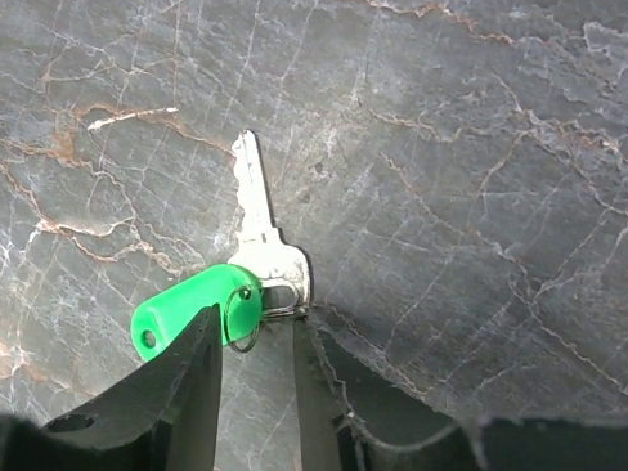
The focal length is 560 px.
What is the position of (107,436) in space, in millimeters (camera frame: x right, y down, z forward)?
(-25, 24, 64)

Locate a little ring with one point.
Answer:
[243,314]

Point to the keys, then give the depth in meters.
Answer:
(276, 267), 0.154 meters

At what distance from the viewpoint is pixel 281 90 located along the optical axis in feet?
0.50

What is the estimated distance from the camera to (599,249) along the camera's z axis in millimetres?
130

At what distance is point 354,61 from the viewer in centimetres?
14.5

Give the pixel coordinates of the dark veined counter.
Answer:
(517,138)

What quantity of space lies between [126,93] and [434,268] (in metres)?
0.10

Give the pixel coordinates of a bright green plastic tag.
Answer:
[176, 315]

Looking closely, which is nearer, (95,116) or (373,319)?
(373,319)

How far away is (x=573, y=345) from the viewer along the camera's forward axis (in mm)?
133

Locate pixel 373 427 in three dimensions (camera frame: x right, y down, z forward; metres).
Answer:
(0.008, 0.025, 0.072)

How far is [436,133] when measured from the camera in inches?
5.49

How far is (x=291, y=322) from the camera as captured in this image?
0.15m

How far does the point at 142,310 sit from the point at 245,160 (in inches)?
2.12

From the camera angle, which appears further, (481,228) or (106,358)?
(106,358)

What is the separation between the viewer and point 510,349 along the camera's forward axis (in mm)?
137

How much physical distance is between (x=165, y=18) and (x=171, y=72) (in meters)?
0.02

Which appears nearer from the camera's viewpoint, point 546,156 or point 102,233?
point 546,156

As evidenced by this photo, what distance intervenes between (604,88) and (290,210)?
7.8 cm

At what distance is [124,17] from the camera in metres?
0.17
